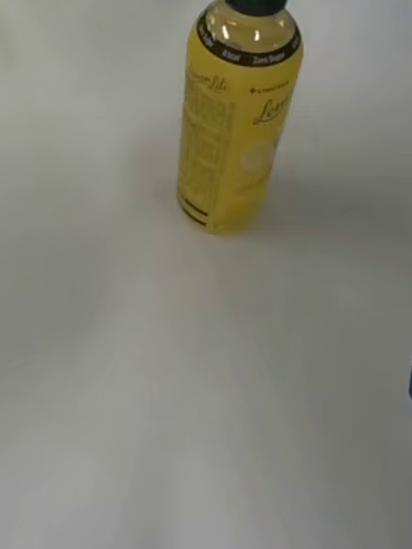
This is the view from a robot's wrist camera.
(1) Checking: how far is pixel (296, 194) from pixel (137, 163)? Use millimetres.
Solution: About 125 millimetres, straight-line.
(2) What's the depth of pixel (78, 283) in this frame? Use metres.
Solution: That's 0.400 metres.
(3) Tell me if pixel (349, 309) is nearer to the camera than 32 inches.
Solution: Yes.
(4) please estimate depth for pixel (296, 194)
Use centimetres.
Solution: About 44.7 centimetres from the camera.
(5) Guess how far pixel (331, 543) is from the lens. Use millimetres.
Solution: 341 millimetres or so.
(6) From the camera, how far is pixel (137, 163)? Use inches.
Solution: About 17.7 inches from the camera.
